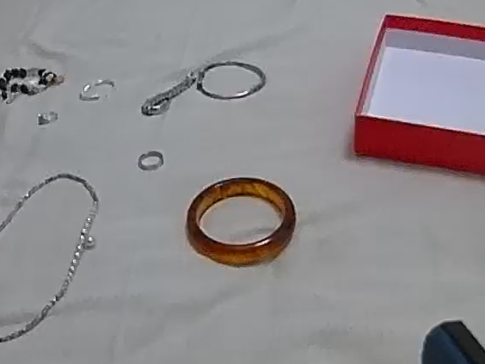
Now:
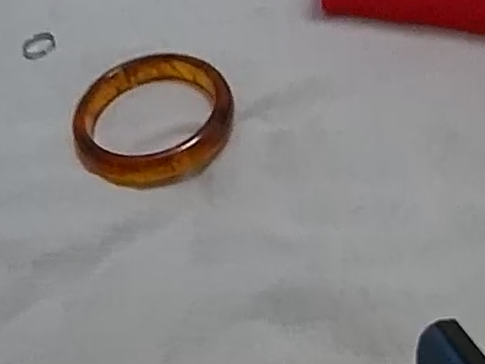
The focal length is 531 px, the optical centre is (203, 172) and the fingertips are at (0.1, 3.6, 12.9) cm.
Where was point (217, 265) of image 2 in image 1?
[285, 315]
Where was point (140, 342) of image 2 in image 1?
[239, 357]
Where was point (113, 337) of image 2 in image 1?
[221, 355]
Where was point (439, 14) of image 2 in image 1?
[436, 159]
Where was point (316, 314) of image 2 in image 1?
[350, 345]
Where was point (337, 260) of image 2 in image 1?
[363, 314]
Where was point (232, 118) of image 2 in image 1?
[294, 225]
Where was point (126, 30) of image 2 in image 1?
[216, 156]
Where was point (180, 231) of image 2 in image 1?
[261, 295]
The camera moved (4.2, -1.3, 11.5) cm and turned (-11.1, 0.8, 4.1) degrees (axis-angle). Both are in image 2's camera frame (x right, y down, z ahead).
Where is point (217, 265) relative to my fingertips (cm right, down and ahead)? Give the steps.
In image 1: (285, 315)
Lens distortion: too large to triangulate
Estimated depth ~ 18.2 cm
Right of the camera = (x - centre x) * depth / focal length = (217 - 203) * 18.2 / 531 = 0.5 cm
Down from the camera = (y - centre y) * depth / focal length = (265 - 172) * 18.2 / 531 = 3.2 cm
Offset = (right, down, depth) - fingertips = (0.5, 3.2, 18.2) - (0.1, 3.6, 12.9) = (0.4, -0.4, 5.3) cm
Would the fingertips close on that exact spot? no
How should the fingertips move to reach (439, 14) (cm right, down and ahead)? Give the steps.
In image 1: (436, 159)
Lens distortion: too large to triangulate
Estimated depth ~ 23.6 cm
Right of the camera ~ 11.7 cm
Down from the camera ~ -7.9 cm
Offset = (right, down, depth) - fingertips = (11.7, -7.9, 23.6) - (0.1, 3.6, 12.9) = (11.6, -11.5, 10.7) cm
Would the fingertips close on that exact spot? no
